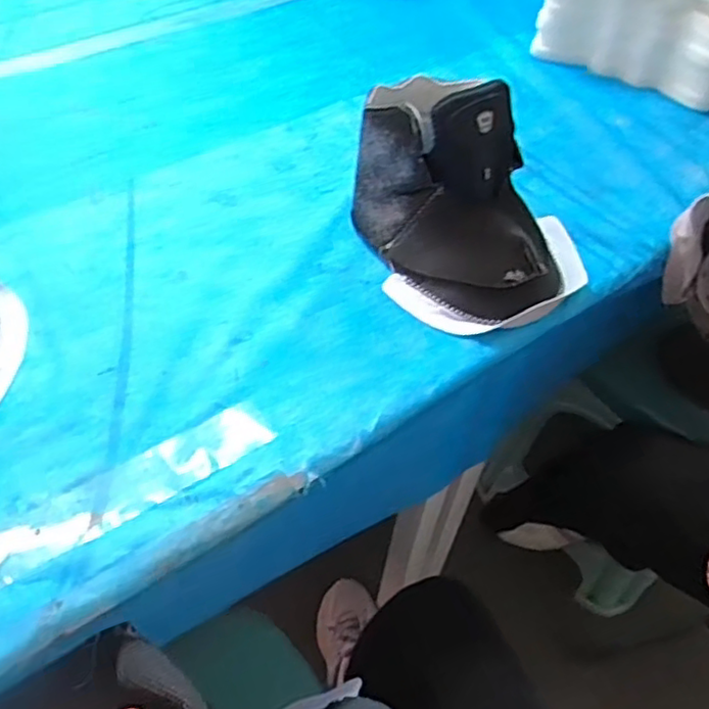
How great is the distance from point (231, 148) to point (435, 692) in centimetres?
65.7

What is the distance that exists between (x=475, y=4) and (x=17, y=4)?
71.5 cm

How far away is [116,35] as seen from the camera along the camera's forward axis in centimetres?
98.8

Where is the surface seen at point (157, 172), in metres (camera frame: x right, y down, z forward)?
(-0.220, -0.204, 0.762)

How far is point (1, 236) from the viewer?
2.239 ft

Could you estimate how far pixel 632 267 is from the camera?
2.344 ft

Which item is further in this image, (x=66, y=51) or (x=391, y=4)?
(x=391, y=4)

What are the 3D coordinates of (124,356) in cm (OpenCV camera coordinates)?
(-20.1, 0.1, 59.4)

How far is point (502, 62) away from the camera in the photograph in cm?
96.2

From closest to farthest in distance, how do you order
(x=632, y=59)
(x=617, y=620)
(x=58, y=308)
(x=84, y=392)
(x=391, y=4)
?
(x=84, y=392), (x=58, y=308), (x=632, y=59), (x=391, y=4), (x=617, y=620)

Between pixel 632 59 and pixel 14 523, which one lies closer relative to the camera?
pixel 14 523

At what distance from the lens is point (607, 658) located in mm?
1245

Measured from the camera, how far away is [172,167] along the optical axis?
0.768 metres

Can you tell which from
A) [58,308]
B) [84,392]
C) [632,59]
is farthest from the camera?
[632,59]

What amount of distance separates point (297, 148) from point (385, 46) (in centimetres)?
30.0

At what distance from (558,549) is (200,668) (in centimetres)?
72.5

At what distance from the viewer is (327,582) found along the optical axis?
1247mm

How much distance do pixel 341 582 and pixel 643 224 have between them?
31.29 inches

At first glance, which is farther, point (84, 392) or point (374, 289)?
point (374, 289)

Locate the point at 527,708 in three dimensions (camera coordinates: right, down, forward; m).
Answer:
(0.172, 0.351, 0.675)

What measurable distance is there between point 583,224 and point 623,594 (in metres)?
0.807

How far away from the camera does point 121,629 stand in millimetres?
477

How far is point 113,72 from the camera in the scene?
90.1 centimetres
